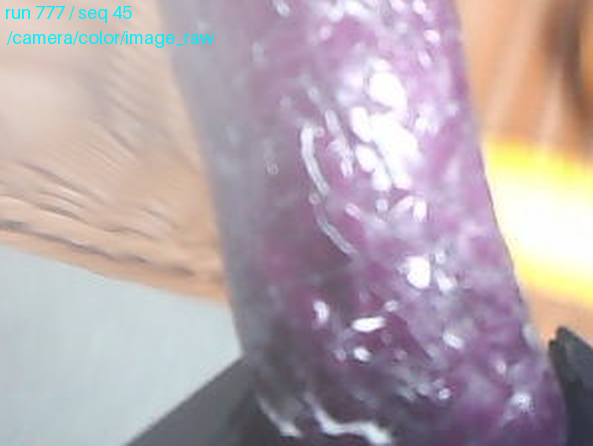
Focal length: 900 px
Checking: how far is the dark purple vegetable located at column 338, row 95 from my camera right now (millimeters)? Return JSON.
{"result_mm": 83}
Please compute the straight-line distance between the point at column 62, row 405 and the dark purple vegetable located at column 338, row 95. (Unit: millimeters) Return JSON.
{"result_mm": 328}
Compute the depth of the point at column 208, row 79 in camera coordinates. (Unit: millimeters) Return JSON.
{"result_mm": 89}
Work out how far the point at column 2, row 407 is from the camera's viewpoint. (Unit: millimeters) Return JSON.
{"result_mm": 384}
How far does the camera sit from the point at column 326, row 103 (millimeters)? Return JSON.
{"result_mm": 83}
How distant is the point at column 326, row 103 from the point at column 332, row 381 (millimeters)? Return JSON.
{"result_mm": 26}
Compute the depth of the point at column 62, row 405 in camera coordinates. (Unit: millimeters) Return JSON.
{"result_mm": 385}
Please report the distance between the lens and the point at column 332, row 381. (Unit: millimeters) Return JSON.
{"result_mm": 86}
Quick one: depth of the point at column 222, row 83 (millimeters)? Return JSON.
{"result_mm": 88}
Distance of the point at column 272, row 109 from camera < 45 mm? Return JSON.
{"result": false}
